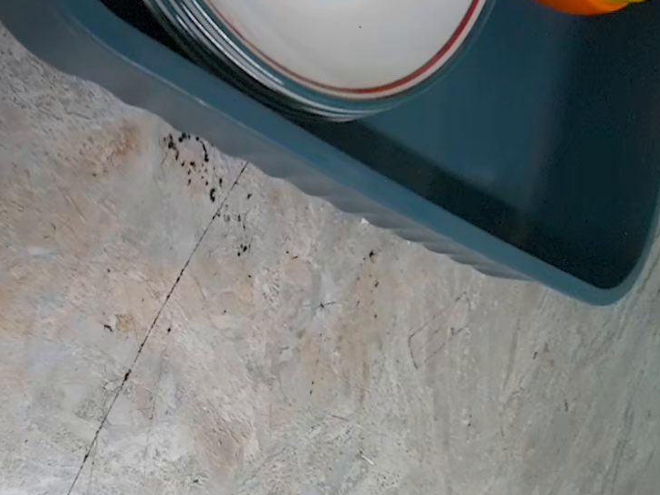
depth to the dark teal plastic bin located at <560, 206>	394 mm
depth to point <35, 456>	196 mm
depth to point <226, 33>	201 mm
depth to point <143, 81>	171 mm
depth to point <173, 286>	239 mm
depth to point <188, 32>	204 mm
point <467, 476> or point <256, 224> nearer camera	point <256, 224>
